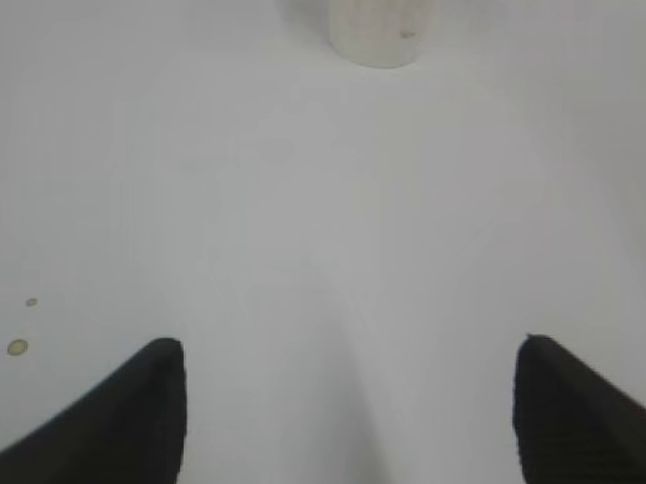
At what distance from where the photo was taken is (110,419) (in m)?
0.09

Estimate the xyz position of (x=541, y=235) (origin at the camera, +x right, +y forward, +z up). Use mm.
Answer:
(93, 261, 3)

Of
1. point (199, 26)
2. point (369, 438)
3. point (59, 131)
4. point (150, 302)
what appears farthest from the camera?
point (199, 26)

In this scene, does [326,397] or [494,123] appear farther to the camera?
[494,123]

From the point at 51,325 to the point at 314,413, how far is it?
0.311 feet

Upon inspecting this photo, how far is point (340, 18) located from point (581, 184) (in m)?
0.15

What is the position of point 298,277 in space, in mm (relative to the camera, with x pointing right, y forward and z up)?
(-10, 237, -13)

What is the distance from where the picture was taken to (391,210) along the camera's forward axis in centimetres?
26.3

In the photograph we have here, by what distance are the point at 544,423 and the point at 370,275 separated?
0.451 feet

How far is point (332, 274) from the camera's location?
23.9cm

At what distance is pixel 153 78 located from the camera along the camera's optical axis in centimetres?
31.0

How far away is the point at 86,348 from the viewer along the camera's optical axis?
0.21m

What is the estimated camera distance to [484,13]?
0.38 meters

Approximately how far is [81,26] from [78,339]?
7.71 inches

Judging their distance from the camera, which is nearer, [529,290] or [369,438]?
[369,438]

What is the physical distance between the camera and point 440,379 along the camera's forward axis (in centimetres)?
21.3

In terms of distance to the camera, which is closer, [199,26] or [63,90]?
[63,90]

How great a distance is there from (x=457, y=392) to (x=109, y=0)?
0.949 feet

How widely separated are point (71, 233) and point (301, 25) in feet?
0.61

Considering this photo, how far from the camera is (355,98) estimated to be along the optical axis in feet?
1.03

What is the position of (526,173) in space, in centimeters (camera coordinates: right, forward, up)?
(9.6, 28.6, 3.2)

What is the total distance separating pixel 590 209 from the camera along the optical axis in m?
0.27

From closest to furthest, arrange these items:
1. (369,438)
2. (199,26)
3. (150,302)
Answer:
(369,438), (150,302), (199,26)
